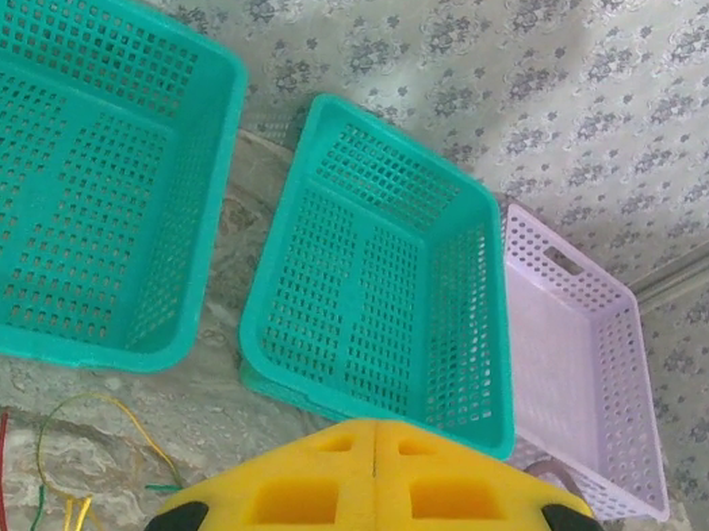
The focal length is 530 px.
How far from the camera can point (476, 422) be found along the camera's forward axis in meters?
0.49

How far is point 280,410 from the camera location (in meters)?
0.48

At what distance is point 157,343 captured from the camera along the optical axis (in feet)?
1.20

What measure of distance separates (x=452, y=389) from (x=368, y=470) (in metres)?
0.49

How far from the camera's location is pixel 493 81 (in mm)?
589

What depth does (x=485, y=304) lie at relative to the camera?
1.869ft

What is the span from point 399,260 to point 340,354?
17.1 centimetres

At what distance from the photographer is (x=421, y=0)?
1.679 ft

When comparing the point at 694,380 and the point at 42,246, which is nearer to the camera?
the point at 42,246

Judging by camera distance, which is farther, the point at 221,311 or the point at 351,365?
the point at 351,365

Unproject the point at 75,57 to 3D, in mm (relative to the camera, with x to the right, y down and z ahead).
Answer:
(-271, -202, 512)

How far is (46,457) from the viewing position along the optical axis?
1.218 feet

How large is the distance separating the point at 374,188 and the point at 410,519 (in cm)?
61.6

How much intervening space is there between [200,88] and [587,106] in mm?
441

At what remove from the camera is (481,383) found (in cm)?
51.8

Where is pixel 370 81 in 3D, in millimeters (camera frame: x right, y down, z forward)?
(18, -206, 588)

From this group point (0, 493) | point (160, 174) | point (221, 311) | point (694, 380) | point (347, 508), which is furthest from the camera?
point (694, 380)

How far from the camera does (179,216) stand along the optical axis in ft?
1.51

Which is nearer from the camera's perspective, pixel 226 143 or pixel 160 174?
pixel 226 143

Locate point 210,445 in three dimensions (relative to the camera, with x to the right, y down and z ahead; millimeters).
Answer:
(-116, 145, 433)

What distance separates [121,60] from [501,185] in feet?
1.60

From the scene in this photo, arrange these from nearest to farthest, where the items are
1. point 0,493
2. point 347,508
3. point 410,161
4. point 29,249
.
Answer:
1. point 347,508
2. point 0,493
3. point 29,249
4. point 410,161

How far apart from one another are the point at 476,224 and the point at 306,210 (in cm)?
20.7
